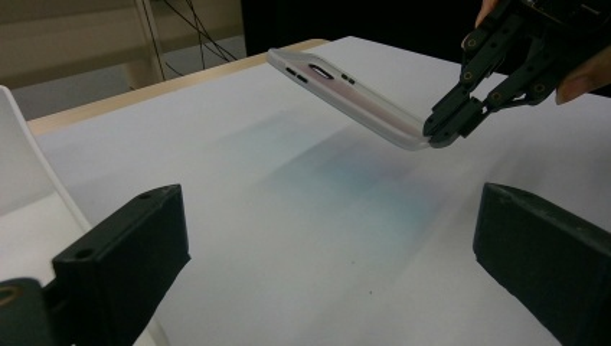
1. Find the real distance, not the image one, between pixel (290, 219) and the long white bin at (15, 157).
About 22.5 cm.
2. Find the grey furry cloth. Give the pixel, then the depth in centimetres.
I can't find the grey furry cloth in this picture.
